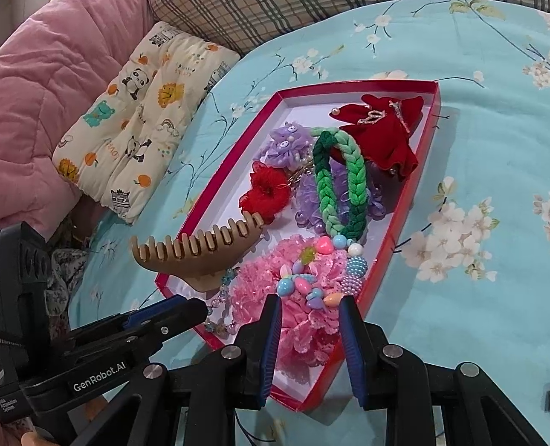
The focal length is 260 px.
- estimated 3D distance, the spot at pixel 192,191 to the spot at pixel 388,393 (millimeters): 347
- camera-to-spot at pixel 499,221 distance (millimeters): 130
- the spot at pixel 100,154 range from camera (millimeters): 406
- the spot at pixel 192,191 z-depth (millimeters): 357
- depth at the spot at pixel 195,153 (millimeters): 414
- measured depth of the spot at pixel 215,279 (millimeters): 237
